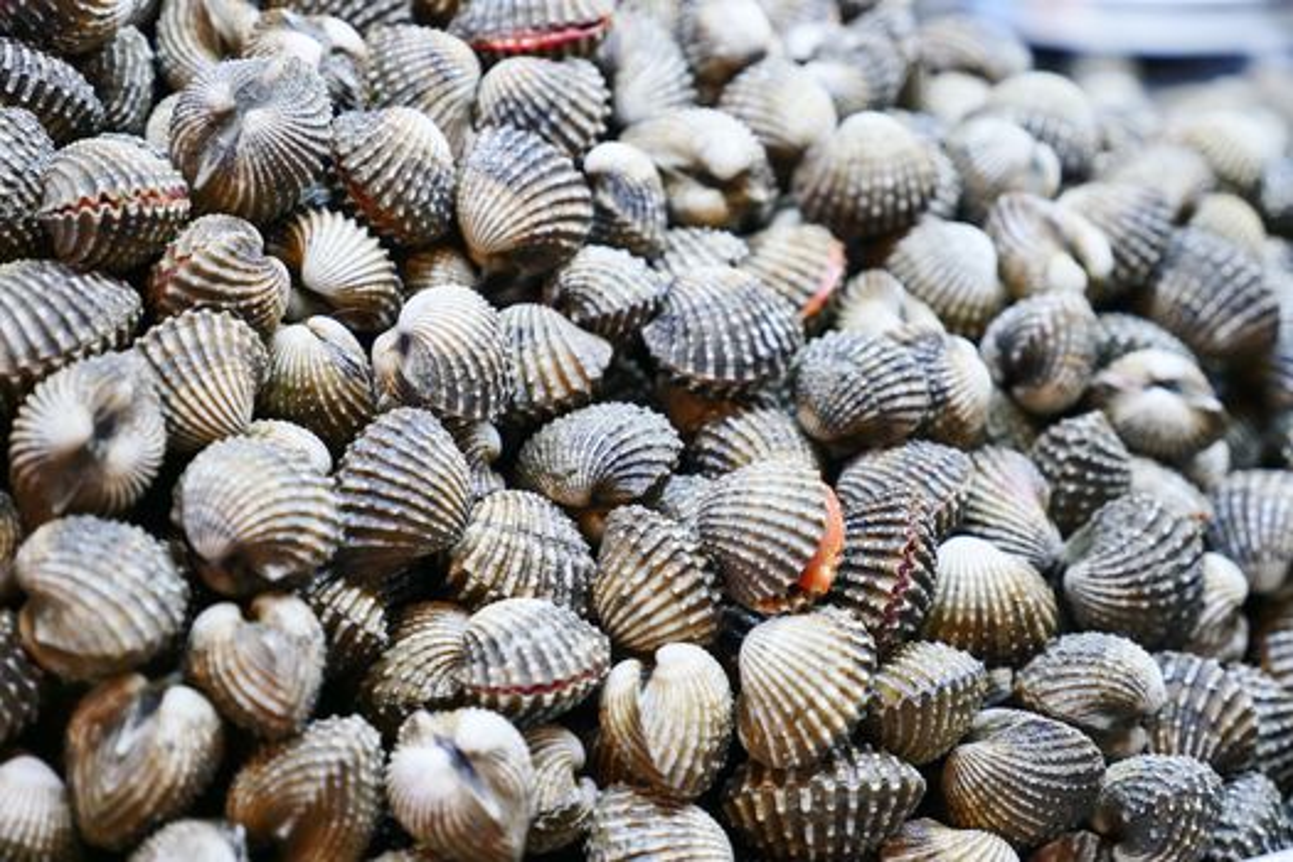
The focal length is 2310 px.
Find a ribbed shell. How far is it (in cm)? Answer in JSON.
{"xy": [97, 597], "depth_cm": 37.9}
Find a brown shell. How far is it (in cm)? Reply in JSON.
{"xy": [400, 493], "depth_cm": 40.9}
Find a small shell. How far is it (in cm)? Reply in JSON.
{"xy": [139, 752], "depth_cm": 37.7}
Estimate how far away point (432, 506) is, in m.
0.41
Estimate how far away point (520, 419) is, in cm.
44.6
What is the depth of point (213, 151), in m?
0.43
